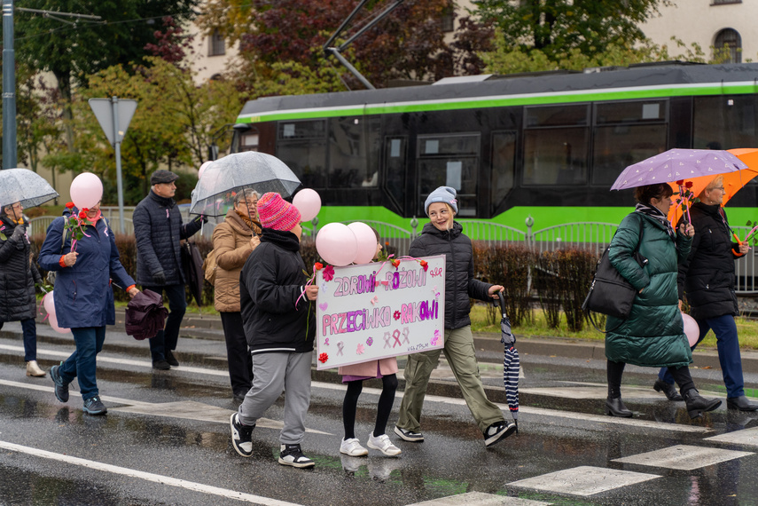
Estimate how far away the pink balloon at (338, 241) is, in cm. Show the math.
Opposite edges: (336, 222), (336, 266)
True size ≈ 26.2 cm
Apparent size = 266 − 222 = 44 px
Focal length ≈ 980 px
Depth = focal length × true size ÷ apparent size = 980 × 26.2 ÷ 44 = 583.5 cm
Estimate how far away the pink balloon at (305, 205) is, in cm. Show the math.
Opposite edges: (300, 190), (313, 218)
True size ≈ 25.0 cm
Apparent size = √((313 − 300)² + (218 − 190)²) = 31 px
Depth = focal length × true size ÷ apparent size = 980 × 25.0 ÷ 31 = 790.3 cm
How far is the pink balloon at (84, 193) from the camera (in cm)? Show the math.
Opposite edges: (86, 172), (86, 208)
True size ≈ 29.0 cm
Apparent size = 208 − 172 = 36 px
Depth = focal length × true size ÷ apparent size = 980 × 29.0 ÷ 36 = 789.4 cm
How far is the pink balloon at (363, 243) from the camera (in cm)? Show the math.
Opposite edges: (359, 222), (366, 263)
True size ≈ 25.9 cm
Apparent size = √((366 − 359)² + (263 − 222)²) = 42 px
Depth = focal length × true size ÷ apparent size = 980 × 25.9 ÷ 42 = 604.3 cm
